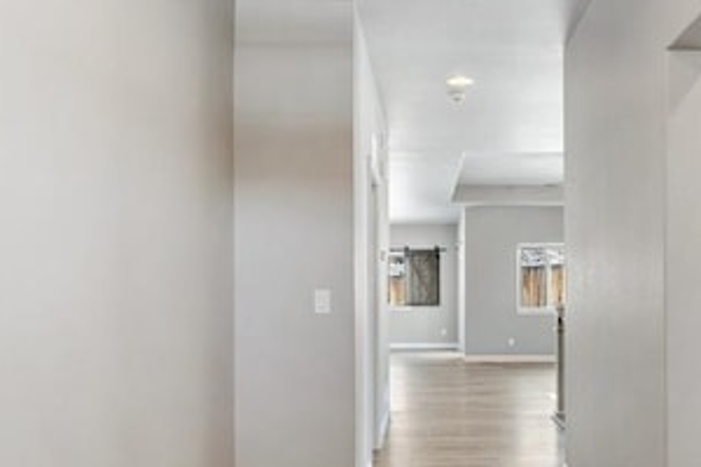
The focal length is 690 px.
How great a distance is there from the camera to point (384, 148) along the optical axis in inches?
252

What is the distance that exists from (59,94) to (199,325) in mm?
1344

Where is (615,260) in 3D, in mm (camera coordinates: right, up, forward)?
(1246, -126, 3061)

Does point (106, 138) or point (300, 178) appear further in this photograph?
point (300, 178)

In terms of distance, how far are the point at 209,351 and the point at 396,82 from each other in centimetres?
267

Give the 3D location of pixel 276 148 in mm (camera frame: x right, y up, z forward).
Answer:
(-354, 433, 3676)

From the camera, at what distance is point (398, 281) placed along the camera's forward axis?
570 inches

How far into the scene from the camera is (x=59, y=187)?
1970mm

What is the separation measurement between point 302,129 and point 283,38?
0.49 meters

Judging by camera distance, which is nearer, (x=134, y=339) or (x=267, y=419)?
(x=134, y=339)

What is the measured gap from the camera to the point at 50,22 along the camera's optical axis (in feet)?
6.42

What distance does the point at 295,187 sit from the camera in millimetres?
3652

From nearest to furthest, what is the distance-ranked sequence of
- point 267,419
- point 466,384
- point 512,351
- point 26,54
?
1. point 26,54
2. point 267,419
3. point 466,384
4. point 512,351

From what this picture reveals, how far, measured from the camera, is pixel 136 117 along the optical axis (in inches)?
97.8

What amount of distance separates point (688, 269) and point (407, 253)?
12.1 m

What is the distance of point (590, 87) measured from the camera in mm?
3585

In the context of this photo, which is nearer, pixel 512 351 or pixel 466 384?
pixel 466 384

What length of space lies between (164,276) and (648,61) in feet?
6.67

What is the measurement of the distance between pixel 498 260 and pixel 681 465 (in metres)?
9.09

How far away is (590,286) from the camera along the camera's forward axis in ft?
11.7

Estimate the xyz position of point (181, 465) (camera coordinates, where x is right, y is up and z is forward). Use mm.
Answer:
(-659, -937, 2822)

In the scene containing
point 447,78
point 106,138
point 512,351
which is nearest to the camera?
point 106,138

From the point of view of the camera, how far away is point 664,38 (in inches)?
94.4
